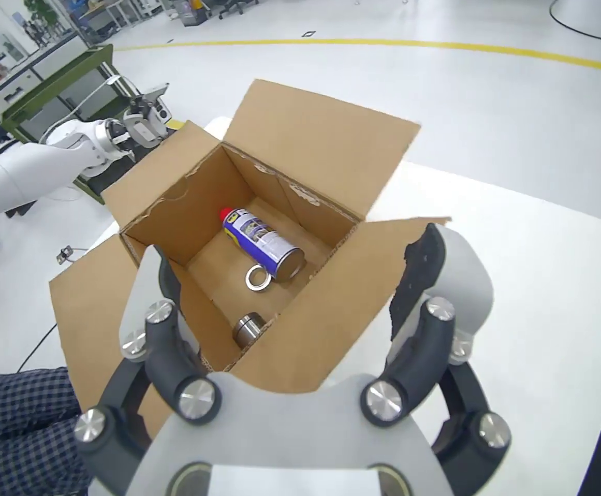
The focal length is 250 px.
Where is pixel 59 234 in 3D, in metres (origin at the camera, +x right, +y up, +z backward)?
(-1.823, 0.092, -1.780)

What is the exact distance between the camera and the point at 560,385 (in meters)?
0.282

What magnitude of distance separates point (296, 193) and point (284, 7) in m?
4.058

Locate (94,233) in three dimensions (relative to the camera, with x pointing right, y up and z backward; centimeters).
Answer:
(-144.3, 9.4, -168.0)

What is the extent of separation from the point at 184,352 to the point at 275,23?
12.609 feet

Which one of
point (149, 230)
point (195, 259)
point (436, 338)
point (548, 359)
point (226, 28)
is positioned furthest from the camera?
point (226, 28)

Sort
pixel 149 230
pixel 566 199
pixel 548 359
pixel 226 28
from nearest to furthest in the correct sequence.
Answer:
1. pixel 548 359
2. pixel 149 230
3. pixel 566 199
4. pixel 226 28

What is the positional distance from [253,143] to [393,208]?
275 mm

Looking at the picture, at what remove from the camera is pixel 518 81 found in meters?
1.347

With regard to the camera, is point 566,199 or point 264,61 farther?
point 264,61

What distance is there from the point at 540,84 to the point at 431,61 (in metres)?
0.716

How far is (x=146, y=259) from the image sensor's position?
0.344 ft

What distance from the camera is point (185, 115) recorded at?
7.026ft

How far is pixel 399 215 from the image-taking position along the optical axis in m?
0.447

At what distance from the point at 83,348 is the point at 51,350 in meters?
1.567

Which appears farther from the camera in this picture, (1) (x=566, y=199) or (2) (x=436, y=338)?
(1) (x=566, y=199)

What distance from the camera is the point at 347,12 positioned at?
2.410m

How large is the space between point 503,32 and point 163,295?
108.44 inches

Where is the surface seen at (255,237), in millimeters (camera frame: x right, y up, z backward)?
(-78, 16, -418)

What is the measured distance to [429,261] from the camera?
88mm

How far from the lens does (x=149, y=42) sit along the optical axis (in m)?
3.636

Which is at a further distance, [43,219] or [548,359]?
[43,219]

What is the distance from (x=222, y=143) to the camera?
1.405 ft
